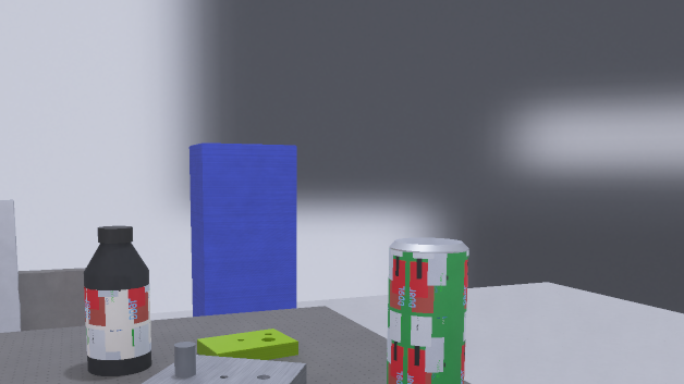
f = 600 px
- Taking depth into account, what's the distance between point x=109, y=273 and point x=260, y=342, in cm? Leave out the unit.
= 16
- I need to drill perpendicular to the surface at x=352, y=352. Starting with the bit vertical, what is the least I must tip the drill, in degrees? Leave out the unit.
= 0
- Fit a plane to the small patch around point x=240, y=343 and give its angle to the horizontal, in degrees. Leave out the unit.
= 0
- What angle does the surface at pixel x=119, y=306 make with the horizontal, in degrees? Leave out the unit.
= 90
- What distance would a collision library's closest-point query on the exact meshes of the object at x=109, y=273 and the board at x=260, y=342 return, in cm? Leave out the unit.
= 5
